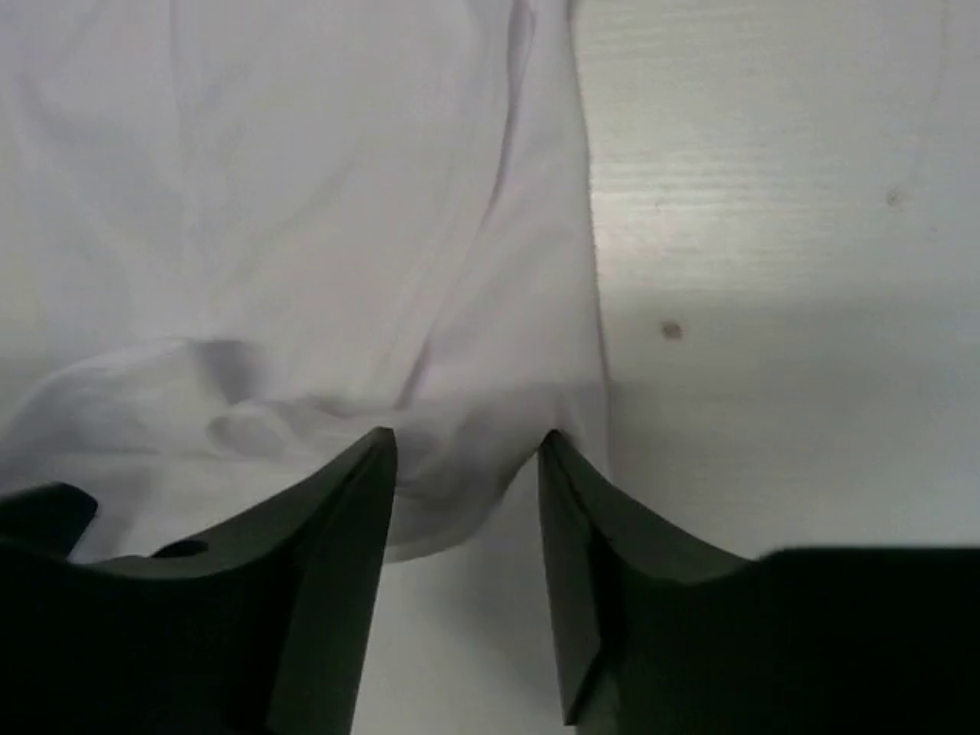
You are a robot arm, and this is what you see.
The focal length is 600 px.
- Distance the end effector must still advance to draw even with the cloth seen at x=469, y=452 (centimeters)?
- Roughly 2.5 centimeters
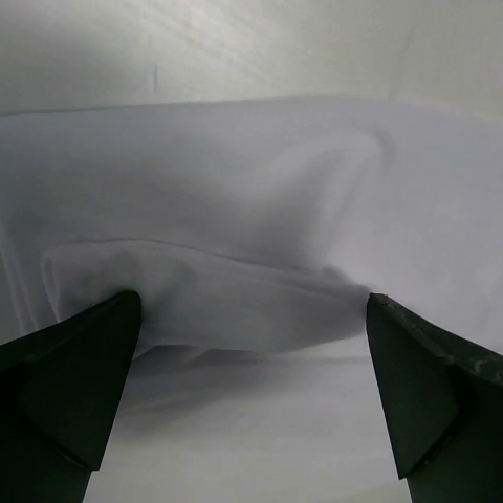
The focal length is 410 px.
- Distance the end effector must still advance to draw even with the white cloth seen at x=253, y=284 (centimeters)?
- Roughly 1.1 centimeters
